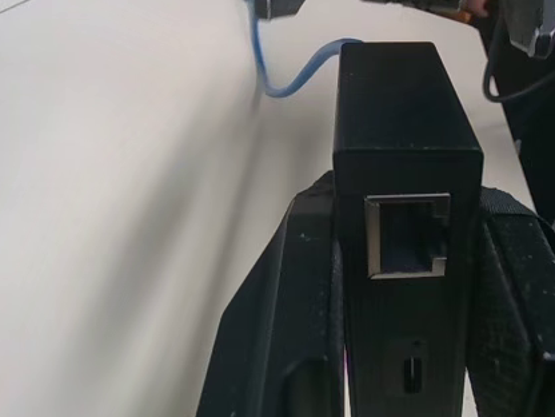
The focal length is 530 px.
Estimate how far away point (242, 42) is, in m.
0.413
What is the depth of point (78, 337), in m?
0.189
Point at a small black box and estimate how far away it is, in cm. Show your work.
Location: (408, 157)
Endpoints: (338, 237), (474, 237)
Apparent span = 474 − 338 = 136 px
Actual span ≈ 1.9 cm
Distance = focal length × actual span / apparent span = 530 × 1.9 / 136 = 7.4 cm
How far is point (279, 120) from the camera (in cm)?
34.0
